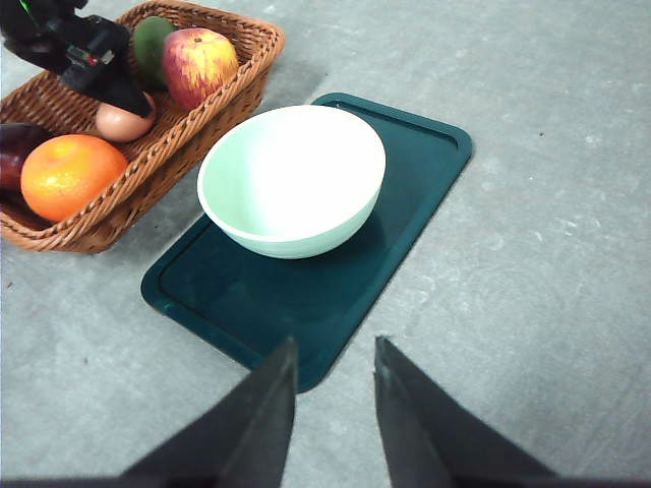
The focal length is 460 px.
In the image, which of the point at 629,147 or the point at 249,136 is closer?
the point at 249,136

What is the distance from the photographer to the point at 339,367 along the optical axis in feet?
0.989

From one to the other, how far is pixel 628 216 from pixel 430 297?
162 millimetres

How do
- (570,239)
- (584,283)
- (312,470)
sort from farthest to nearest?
(570,239), (584,283), (312,470)

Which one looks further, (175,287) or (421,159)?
(421,159)

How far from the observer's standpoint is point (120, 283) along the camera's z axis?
0.363m

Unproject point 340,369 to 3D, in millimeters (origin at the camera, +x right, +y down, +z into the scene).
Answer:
(4, 83, 301)

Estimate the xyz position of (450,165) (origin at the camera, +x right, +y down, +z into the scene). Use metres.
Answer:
(0.097, -0.065, 0.385)

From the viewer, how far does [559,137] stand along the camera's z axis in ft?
1.303

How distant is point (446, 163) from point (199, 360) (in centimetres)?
25.0

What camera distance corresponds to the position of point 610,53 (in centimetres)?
45.6

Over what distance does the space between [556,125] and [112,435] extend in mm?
420

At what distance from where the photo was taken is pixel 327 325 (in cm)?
31.5

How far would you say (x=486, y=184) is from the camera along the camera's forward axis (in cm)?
37.7

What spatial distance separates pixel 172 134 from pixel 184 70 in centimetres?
7.7

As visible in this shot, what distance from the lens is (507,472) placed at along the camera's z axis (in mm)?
67

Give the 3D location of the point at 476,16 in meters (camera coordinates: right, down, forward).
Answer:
(0.160, -0.255, 0.521)

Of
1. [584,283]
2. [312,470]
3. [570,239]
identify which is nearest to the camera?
[312,470]

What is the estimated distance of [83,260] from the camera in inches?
14.99

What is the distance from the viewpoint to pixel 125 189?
33.8 centimetres

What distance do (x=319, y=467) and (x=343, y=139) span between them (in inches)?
8.98

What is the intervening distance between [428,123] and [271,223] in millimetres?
174
